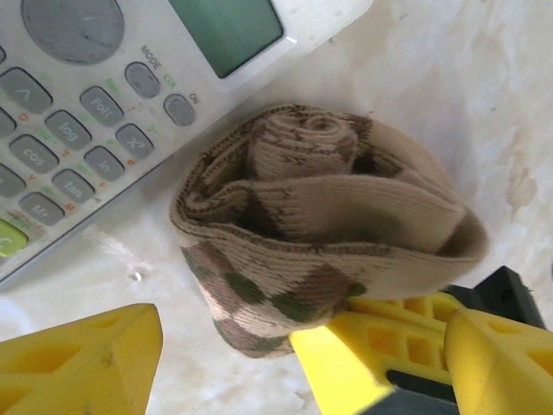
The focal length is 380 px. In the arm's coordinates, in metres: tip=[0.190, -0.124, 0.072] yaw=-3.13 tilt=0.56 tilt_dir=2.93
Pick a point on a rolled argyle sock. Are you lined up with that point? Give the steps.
Rolled argyle sock: pixel (316, 233)
Spot straight below the gripper: (279, 292)
Offset right in the image: about 0.012 m
Offset up in the image: about 0.015 m
Image right, in the arm's axes = (cos(yaw), sin(yaw)) = (cos(-3.13), sin(-3.13)) = (-1.000, -0.012)
Image up, in the arm's axes = (-sin(yaw), cos(yaw)) = (0.012, -1.000)
Move = offset right * image right + offset up * image up = 0.012 * (-1.000, -0.012) + 0.015 * (0.012, -1.000) = (-0.012, -0.015) m
New position = tip + move = (0.190, -0.124) + (-0.012, -0.015) = (0.178, -0.139) m
Distance to move = sqrt((-0.012)^2 + (-0.015)^2) = 0.019 m
Lined up (within 0.02 m)? 0.019 < 0.02, so yes
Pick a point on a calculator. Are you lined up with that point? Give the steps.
Calculator: pixel (115, 80)
Spot straight below the gripper: (279, 292)
Offset right in the image: about -0.024 m
Offset up in the image: about 0.054 m
Image right, in the arm's axes = (cos(yaw), sin(yaw)) = (cos(-3.13), sin(-3.13)) = (-1.000, -0.012)
Image up, in the arm's axes = (-sin(yaw), cos(yaw)) = (0.012, -1.000)
Move = offset right * image right + offset up * image up = -0.024 * (-1.000, -0.012) + 0.054 * (0.012, -1.000) = (0.025, -0.054) m
New position = tip + move = (0.190, -0.124) + (0.025, -0.054) = (0.215, -0.178) m
Distance to move = sqrt(0.025^2 + (-0.054)^2) = 0.060 m
Lined up (within 0.02 m)? 0.060 >= 0.02, so no
